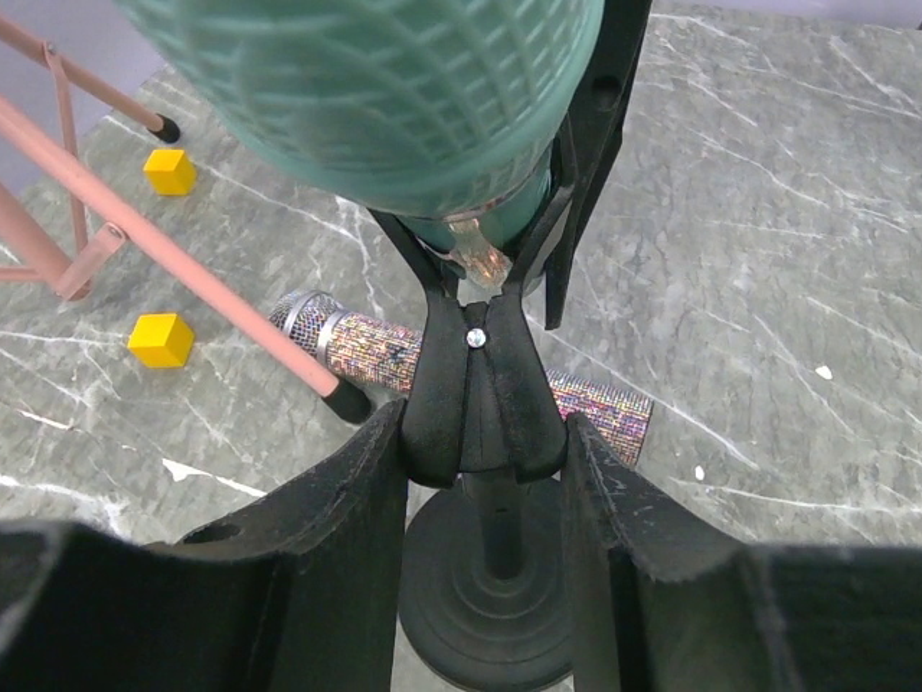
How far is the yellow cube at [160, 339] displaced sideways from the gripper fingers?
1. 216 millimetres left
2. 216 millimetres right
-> 1. 216 millimetres left
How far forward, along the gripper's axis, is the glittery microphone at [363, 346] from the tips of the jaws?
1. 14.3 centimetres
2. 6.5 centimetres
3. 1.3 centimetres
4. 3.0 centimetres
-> 1. 14.3 centimetres
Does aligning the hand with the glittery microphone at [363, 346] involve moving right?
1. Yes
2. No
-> 2. No
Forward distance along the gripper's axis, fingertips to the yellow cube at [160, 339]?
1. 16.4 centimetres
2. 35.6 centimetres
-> 1. 16.4 centimetres
